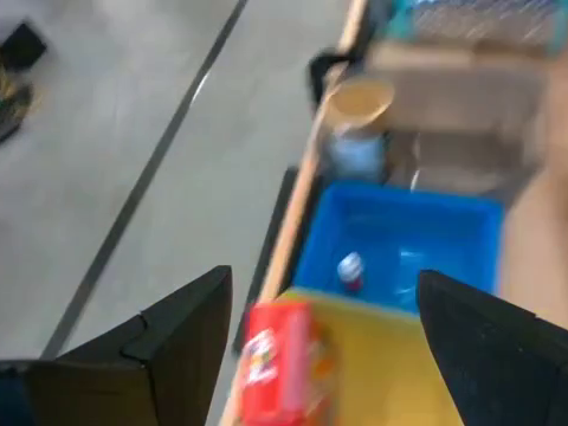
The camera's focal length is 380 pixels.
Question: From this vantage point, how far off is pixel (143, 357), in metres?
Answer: 0.059 m

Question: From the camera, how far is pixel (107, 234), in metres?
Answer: 1.643 m

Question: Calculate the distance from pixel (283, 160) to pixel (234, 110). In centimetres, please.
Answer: 44.6 cm

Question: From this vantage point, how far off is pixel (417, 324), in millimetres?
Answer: 292 mm

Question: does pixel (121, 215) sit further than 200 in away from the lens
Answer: nope

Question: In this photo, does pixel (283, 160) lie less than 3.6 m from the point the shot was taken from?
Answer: yep

